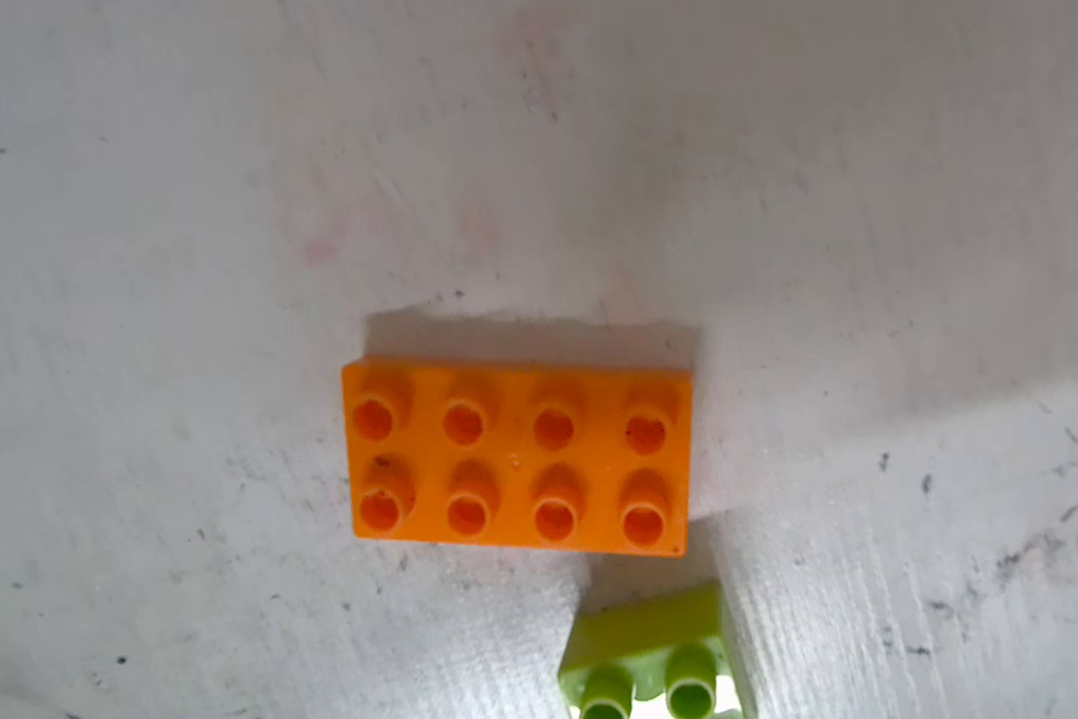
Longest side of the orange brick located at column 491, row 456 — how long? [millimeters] 62 millimeters
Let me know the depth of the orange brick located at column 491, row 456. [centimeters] 13.3 centimeters
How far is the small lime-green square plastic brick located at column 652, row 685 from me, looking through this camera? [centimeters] 13.6 centimeters
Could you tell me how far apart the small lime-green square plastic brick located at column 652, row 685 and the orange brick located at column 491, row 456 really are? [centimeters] 4.9 centimeters
